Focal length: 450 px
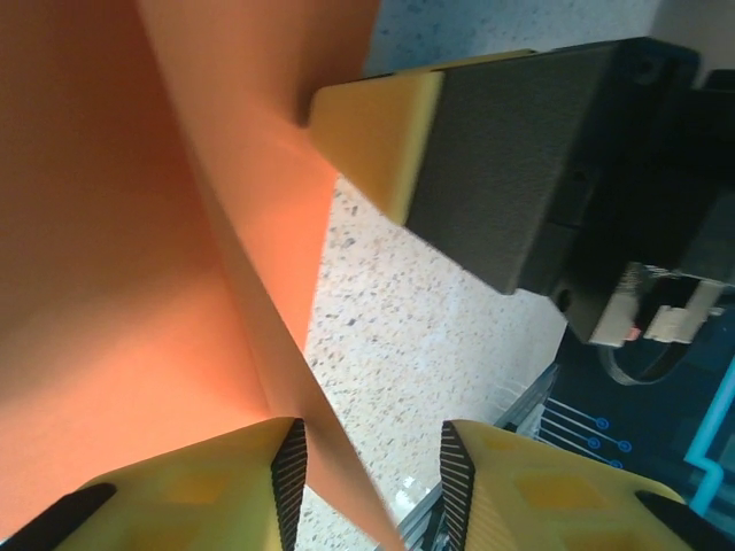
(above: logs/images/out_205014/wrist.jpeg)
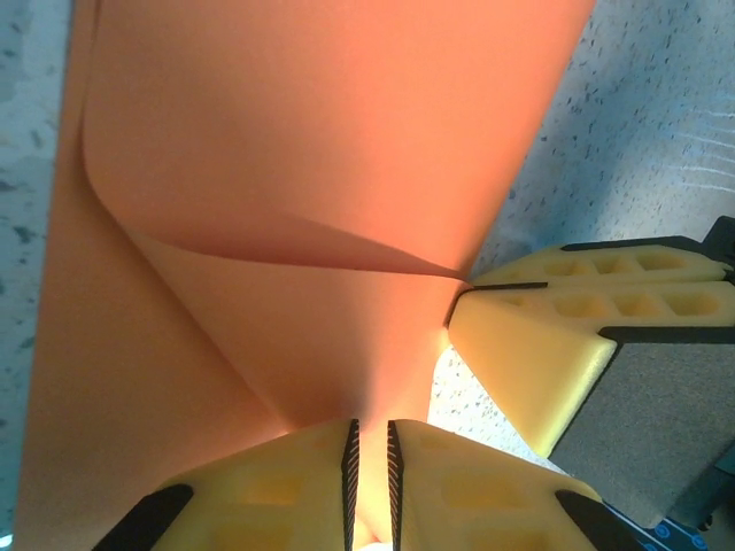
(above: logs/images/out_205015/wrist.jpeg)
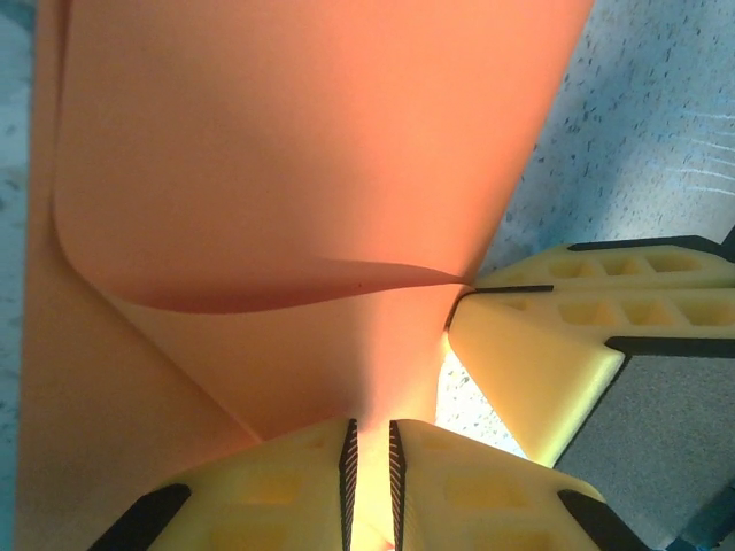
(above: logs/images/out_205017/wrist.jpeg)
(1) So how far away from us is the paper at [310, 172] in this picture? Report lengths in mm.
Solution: 70
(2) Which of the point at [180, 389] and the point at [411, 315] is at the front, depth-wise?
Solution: point at [180, 389]
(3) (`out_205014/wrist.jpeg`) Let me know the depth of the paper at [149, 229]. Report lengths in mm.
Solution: 102
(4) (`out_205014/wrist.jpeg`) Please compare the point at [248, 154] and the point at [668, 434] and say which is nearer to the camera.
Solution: point at [248, 154]
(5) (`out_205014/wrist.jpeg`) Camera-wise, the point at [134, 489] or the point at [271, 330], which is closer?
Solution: point at [134, 489]
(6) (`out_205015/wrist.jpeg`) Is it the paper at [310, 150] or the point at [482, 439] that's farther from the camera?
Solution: point at [482, 439]
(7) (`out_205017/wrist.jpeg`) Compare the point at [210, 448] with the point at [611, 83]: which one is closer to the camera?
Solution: point at [210, 448]
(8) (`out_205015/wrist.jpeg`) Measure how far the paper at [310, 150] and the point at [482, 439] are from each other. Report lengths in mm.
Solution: 162
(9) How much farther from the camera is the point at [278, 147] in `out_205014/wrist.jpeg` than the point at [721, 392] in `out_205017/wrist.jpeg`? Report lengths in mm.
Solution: 42
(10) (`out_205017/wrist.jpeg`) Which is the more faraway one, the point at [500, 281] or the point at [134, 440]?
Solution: point at [500, 281]
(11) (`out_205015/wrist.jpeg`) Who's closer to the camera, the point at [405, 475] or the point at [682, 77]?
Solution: point at [405, 475]
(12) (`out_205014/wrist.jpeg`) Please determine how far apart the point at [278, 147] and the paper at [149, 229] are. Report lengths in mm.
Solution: 41
